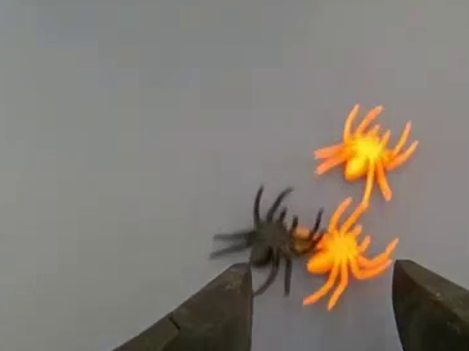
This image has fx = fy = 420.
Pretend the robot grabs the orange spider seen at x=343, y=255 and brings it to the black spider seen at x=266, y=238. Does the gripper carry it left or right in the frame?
left
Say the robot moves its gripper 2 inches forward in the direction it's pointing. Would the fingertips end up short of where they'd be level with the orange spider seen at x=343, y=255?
no
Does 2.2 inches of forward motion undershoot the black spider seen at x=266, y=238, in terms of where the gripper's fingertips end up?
no
